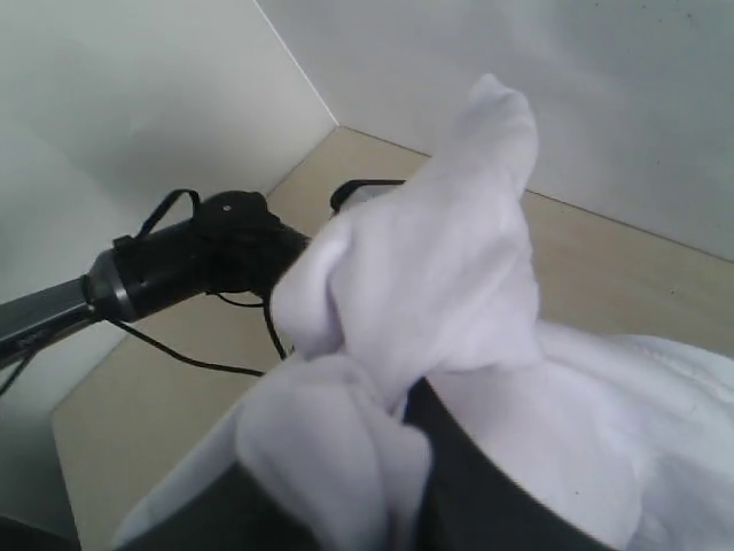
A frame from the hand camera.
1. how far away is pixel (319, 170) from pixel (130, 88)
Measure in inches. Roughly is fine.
~13 inches.
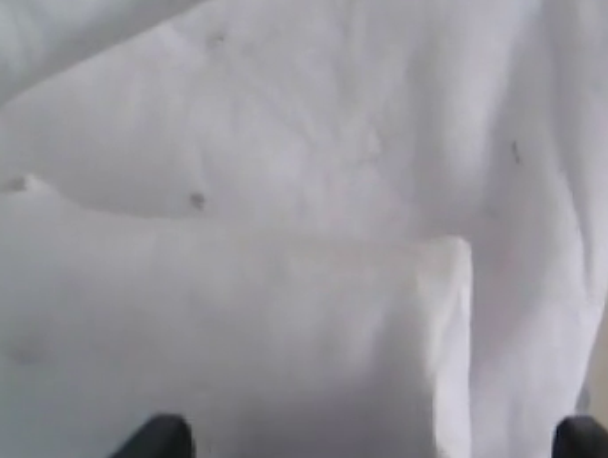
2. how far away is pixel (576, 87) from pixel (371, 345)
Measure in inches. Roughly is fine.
~3 inches.
